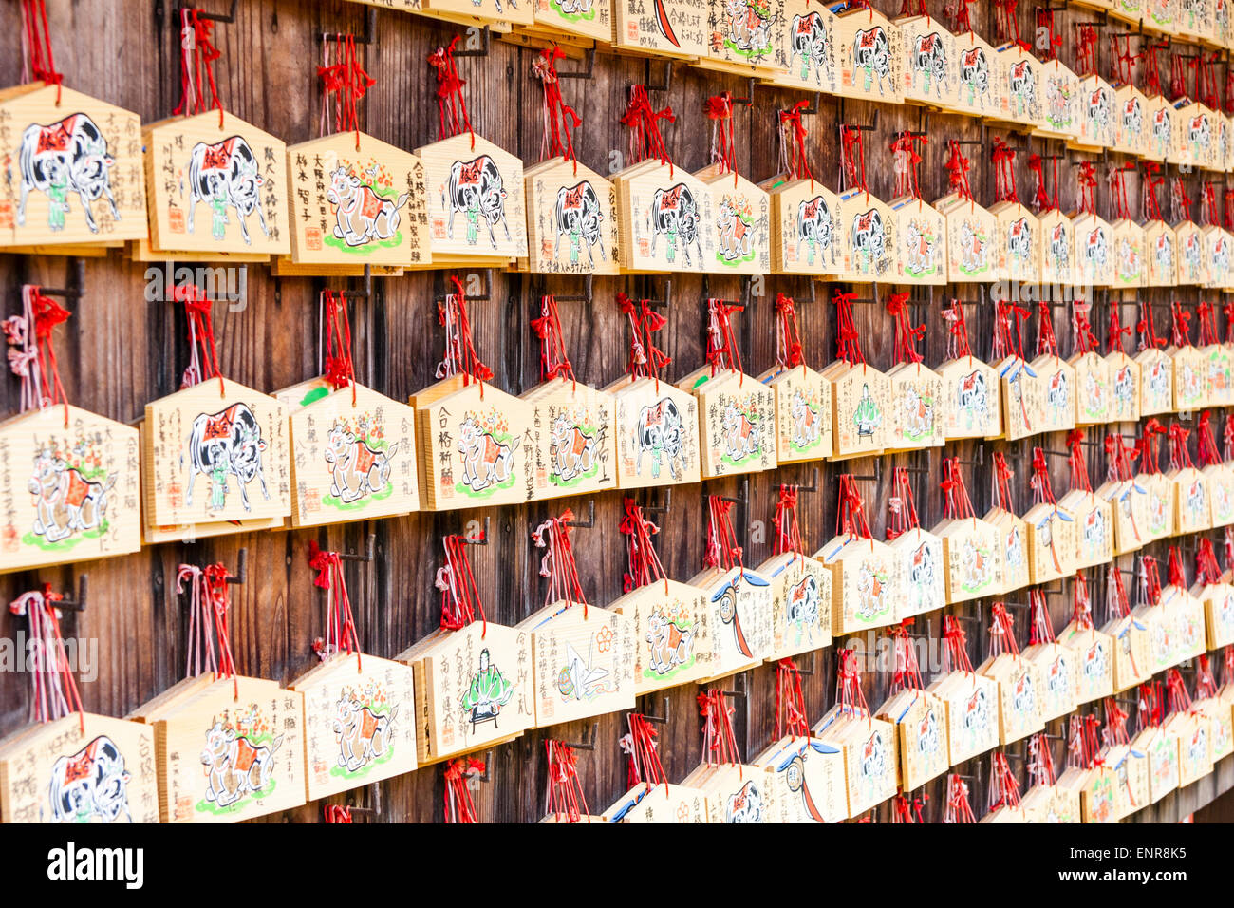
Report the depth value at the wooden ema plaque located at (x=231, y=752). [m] 1.234
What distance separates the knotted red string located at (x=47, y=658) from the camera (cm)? 115.2
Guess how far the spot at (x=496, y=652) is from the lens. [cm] 141.0
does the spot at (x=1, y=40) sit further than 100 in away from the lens No.
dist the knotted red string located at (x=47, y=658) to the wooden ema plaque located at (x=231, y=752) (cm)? 14.7
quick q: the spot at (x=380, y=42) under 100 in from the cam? Yes.
